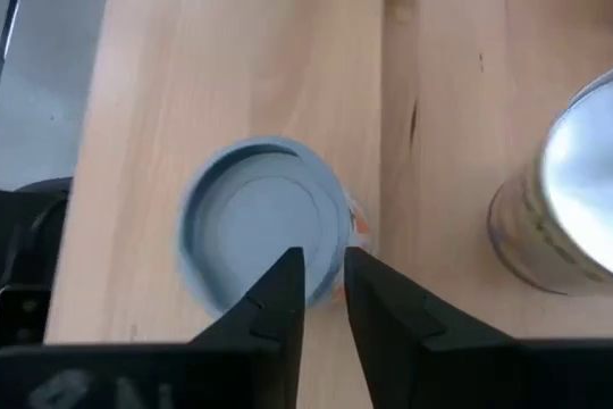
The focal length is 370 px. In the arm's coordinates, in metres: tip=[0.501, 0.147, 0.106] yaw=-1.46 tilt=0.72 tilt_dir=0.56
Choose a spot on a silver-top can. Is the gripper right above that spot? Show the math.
Silver-top can: at (573, 210)
Where the gripper would land: (332, 268)
Error right in the picture ~ 0.067 m
Error up in the picture ~ 0.014 m
Picture right, in the arm's axes = (cos(yaw), sin(yaw)) = (cos(-1.46), sin(-1.46)) = (0.111, -0.994)
Picture up, in the arm's axes = (-sin(yaw), cos(yaw)) = (0.994, 0.111)
Move = error right * picture right + error up * picture up = 0.067 * (0.111, -0.994) + 0.014 * (0.994, 0.111) = (0.021, -0.065) m
Target = tip + move = (0.501, 0.147) + (0.021, -0.065) = (0.522, 0.082) m
Length of the move = sqrt(0.021**2 + (-0.065)**2) = 0.068 m
Lined up (within 0.02 m)? 0.068 >= 0.02, so no
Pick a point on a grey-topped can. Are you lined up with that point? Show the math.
Grey-topped can: at (268, 203)
Where the gripper would land: (332, 268)
Error right in the picture ~ -0.022 m
Error up in the picture ~ 0.023 m
Picture right, in the arm's axes = (cos(yaw), sin(yaw)) = (cos(-1.46), sin(-1.46)) = (0.111, -0.994)
Picture up, in the arm's axes = (-sin(yaw), cos(yaw)) = (0.994, 0.111)
Move = error right * picture right + error up * picture up = -0.022 * (0.111, -0.994) + 0.023 * (0.994, 0.111) = (0.020, 0.024) m
Target = tip + move = (0.501, 0.147) + (0.020, 0.024) = (0.521, 0.171) m
Length of the move = sqrt(0.020**2 + 0.024**2) = 0.031 m
Lined up (within 0.02 m)? 0.031 >= 0.02, so no
